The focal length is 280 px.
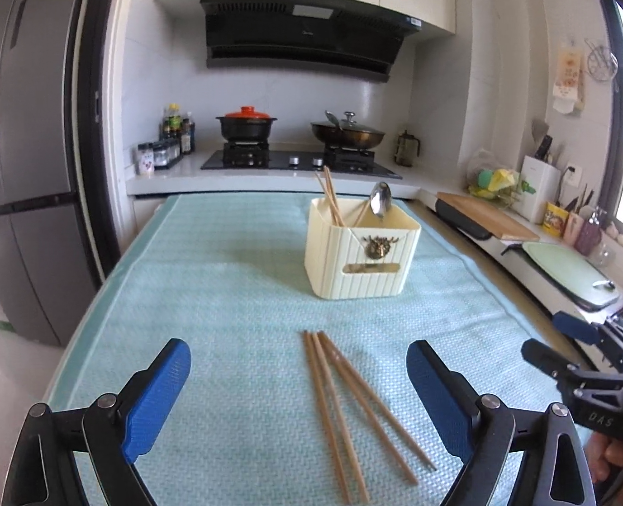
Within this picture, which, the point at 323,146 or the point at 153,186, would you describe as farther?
the point at 323,146

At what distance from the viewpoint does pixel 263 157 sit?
1040mm

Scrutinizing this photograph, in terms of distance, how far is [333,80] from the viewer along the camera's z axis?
1215 mm

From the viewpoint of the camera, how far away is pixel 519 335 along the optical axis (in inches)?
14.97

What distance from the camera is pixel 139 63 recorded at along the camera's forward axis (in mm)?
674

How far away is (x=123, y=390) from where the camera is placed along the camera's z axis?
6.6 centimetres

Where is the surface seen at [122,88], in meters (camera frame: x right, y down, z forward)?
(-0.574, -0.521, 0.607)

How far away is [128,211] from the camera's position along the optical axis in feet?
2.545

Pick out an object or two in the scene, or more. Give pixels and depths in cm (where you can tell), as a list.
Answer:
- lidded wok (347, 134): 99.7 cm
- cream ribbed utensil holder (360, 254): 39.9 cm
- pale green woven mat (218, 290): 42.3 cm
- grey refrigerator (14, 168)
- red-lidded black pot (247, 125): 96.6 cm
- metal spoon (379, 200): 48.6 cm

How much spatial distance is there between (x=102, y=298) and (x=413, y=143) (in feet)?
4.656

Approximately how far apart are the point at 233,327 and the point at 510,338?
1.481 ft

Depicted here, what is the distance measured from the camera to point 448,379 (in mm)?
80

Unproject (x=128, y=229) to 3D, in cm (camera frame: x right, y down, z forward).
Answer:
(-61.0, -8.7, 79.2)

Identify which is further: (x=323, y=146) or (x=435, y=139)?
(x=323, y=146)

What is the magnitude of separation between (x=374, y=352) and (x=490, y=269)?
0.443 meters

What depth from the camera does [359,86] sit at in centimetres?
125.0

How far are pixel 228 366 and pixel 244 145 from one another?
951 mm

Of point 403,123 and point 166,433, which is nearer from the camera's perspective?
point 166,433
